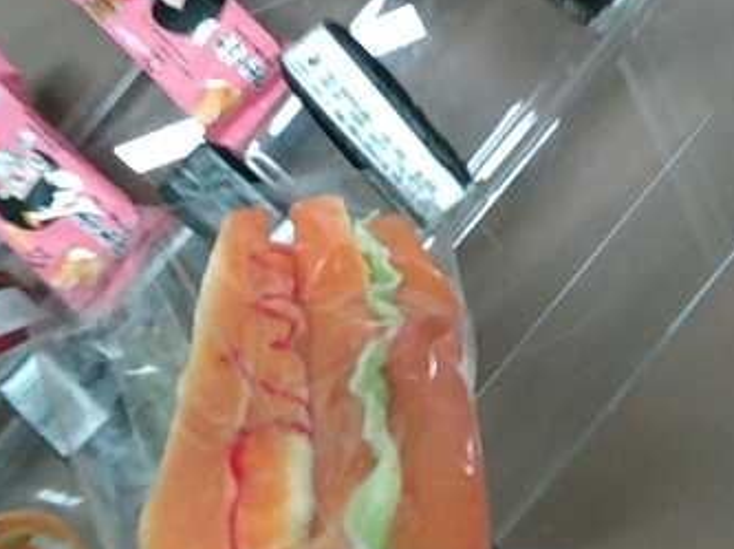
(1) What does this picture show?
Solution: A clear-wrapped bun filled with a sausage and lettuce and topped with red sauce is in the foreground, with pink packages and black-and-white packages on a clear plastic surface behind it.
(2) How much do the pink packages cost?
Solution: Can't tell from the photo.
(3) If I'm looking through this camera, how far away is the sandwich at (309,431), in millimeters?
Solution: approx. 124 mm
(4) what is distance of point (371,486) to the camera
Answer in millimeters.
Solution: approx. 112 mm
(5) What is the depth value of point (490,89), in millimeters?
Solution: approx. 411 mm
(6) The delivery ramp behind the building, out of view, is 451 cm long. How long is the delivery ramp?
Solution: The delivery ramp is 451 cm long.
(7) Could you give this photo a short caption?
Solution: A plastic-wrapped hot dog bun with lettuce and red sauce, near other packaged food.
